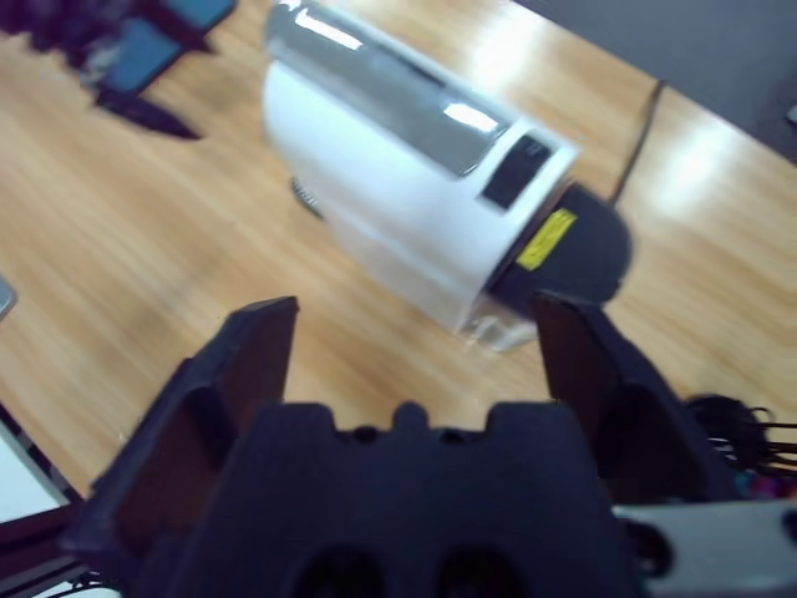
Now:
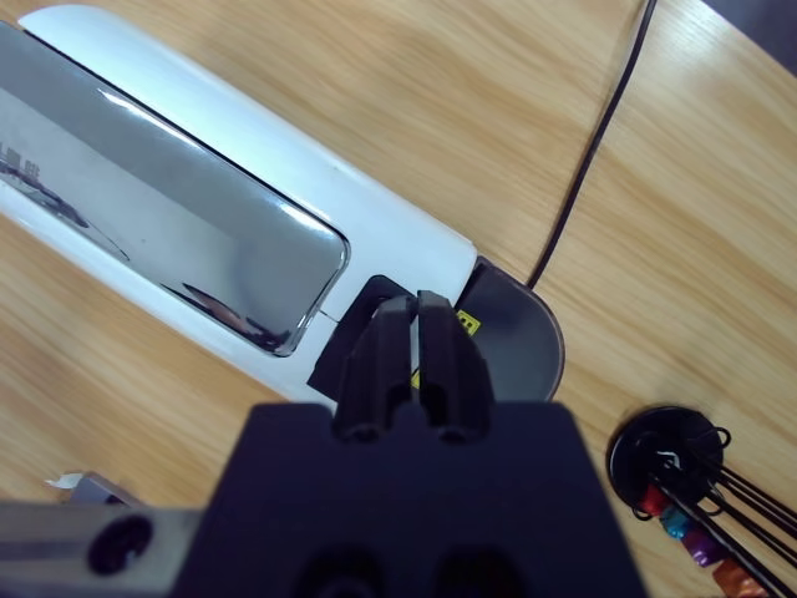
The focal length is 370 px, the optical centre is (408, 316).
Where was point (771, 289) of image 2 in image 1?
[779, 298]
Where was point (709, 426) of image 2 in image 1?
[751, 414]
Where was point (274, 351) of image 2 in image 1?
[459, 172]
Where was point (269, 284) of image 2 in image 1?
[459, 135]
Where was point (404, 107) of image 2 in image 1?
hidden
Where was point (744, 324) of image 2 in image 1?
[762, 325]
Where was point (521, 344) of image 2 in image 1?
[602, 233]
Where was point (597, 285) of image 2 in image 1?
[633, 285]
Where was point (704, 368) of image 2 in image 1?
[736, 361]
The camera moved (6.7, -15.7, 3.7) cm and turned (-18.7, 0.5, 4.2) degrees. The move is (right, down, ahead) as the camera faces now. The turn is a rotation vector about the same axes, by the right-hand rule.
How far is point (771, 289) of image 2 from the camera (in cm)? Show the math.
Match in image 1: (779, 298)
Lens distortion: too large to triangulate
Depth ≈ 34.5 cm
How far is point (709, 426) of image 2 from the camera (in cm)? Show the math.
Match in image 1: (751, 414)
Lens distortion: small
Corrected for the turn = (751, 414) rotated by (18.7, -0.5, -4.2) degrees = (740, 266)
Shift in y = 266 − 426 = -160 px
Pixels from centre = 266 − 316 = -50 px
Depth = (focal length × move down − pixels from centre × move ahead) / shift = (370 × (-15.7) − (-50) × 3.7) / (-160) = (-5809 − (-185)) / (-160) = -5624 / (-160) = 35.1 cm
